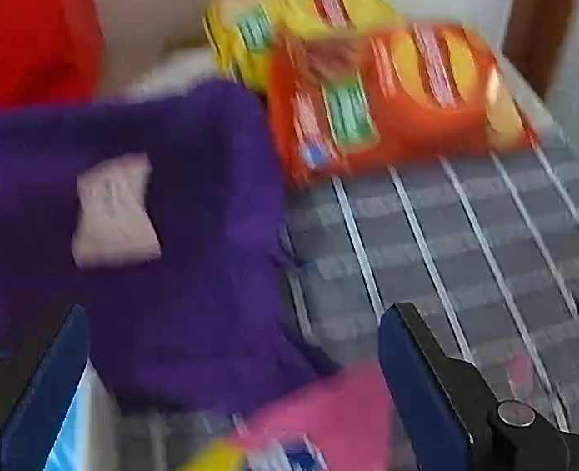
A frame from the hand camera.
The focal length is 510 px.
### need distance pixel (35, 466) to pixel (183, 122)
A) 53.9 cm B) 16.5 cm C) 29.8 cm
C

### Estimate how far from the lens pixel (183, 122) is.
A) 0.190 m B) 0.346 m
B

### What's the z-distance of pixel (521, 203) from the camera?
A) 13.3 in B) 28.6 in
A

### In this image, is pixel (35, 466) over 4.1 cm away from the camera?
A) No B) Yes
B

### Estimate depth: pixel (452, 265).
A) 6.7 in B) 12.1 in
B

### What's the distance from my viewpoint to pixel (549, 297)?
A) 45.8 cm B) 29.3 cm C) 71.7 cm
B

